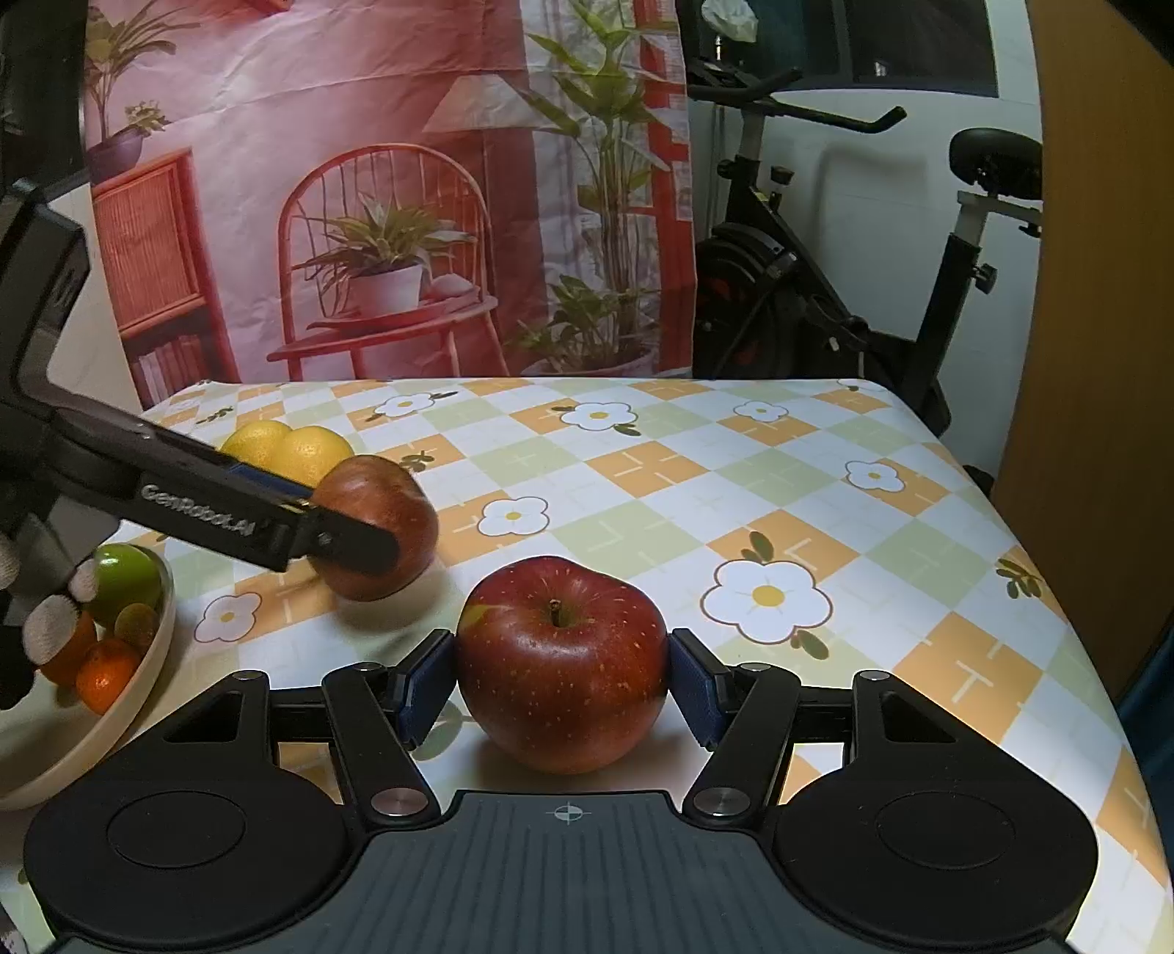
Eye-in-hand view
Query: Sweeping upward from the bottom border of the picture, would the exercise bike at <805, 271> be reached after the darker red apple at <560, 660>?
Result: Yes.
Query: If you average the pixel positions of the darker red apple at <560, 660> and the green fruit at <128, 579>, is the result to the left or right of the darker red apple at <560, 660>?
Result: Left.
Query: Which half, top or bottom, does the cream bowl at <158, 638> occupy after the frame is given a three-quarter turn anticlockwise?
Result: Top.
Query: If a grayscale depth render shows close things white and distant things black, which would be whiter, the green fruit at <128, 579> or the exercise bike at <805, 271>?
Result: The green fruit.
Query: Viewing this image upside down (turned, not mirrored), which side of the green fruit at <128, 579> is the darker red apple at <560, 660> on, left or right?
Result: Left.
Query: Would the green fruit at <128, 579> need a longer hook than the darker red apple at <560, 660> to pull it in to the camera?
Result: Yes.
